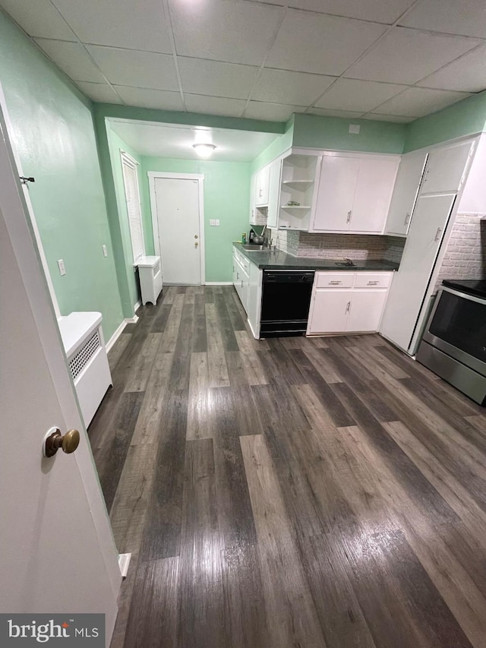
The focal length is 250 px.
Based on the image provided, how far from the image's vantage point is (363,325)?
349 centimetres

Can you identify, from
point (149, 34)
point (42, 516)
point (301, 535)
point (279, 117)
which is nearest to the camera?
point (42, 516)

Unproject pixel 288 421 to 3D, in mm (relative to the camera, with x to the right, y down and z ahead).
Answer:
(363, 769, 2016)

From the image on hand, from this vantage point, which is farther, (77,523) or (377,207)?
(377,207)

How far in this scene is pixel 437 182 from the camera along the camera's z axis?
102 inches

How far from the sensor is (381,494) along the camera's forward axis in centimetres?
150

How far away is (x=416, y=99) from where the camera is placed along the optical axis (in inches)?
93.2

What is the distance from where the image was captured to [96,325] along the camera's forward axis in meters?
2.01

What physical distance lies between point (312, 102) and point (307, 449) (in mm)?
3145

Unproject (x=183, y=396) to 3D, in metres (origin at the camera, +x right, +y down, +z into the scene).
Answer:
(-0.52, 0.64, 2.24)

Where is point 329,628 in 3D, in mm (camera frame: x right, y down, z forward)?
(344, 1204, 1008)

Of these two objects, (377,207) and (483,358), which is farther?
(377,207)

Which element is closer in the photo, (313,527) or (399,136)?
(313,527)

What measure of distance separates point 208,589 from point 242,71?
3256mm

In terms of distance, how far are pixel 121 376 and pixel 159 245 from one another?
11.2 ft

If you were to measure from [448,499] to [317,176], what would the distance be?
3187 millimetres

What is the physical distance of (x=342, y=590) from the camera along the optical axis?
3.65ft

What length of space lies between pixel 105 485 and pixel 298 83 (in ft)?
10.8

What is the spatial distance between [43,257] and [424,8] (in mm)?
2657

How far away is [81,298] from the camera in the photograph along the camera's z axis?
2377mm

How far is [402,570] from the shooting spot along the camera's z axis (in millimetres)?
1186

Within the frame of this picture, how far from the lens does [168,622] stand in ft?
3.31

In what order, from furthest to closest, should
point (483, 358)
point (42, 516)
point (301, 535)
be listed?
1. point (483, 358)
2. point (301, 535)
3. point (42, 516)
